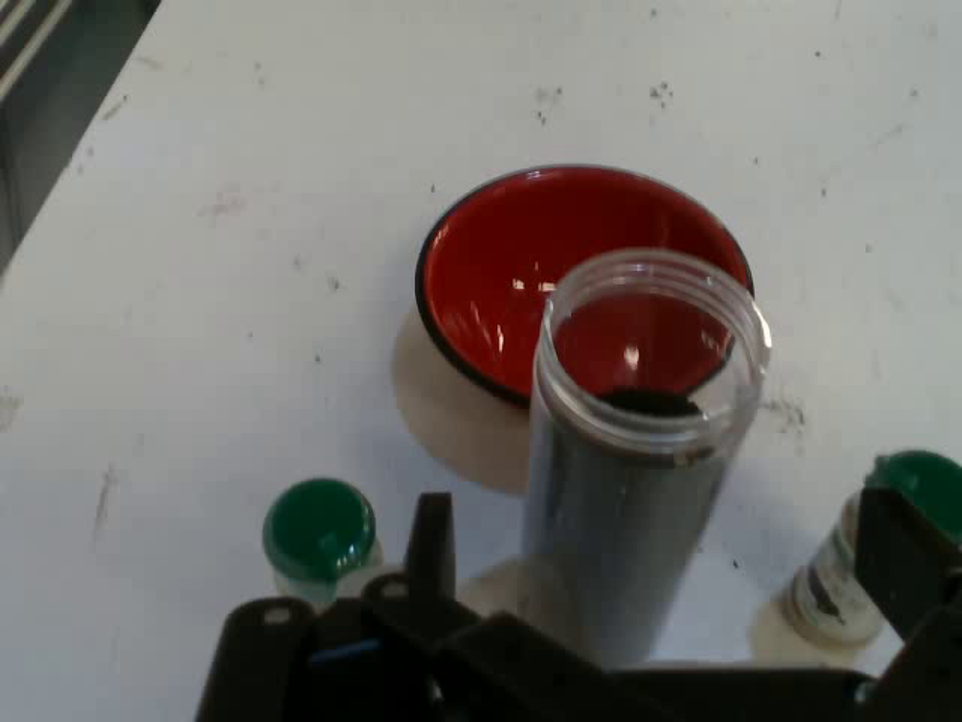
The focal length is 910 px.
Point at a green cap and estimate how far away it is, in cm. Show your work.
Location: (319, 525)
Edge pixels: (263, 530), (375, 530)
Size in pixels = 375 - 263 = 112 px
True size ~ 3.6 cm
Distance from the camera = focal length * true size / size in pixels = 910 * 3.6 / 112 = 29.2 cm
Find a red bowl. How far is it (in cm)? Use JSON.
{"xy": [496, 254], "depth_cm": 47.6}
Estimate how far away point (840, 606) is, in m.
0.361
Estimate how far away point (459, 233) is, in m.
0.453
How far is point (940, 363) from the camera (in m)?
0.470
